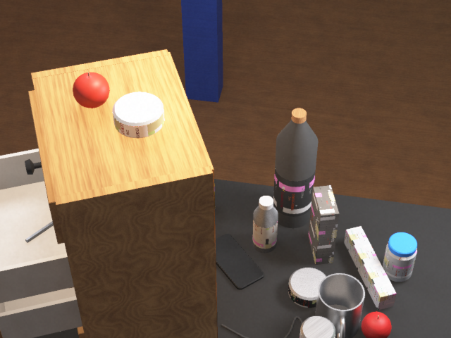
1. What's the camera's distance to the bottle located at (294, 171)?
1.8m
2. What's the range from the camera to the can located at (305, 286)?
1.8m
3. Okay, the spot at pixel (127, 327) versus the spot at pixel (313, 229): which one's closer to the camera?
the spot at pixel (127, 327)
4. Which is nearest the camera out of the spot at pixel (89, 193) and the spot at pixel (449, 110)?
the spot at pixel (89, 193)
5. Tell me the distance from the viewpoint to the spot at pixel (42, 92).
1.5m
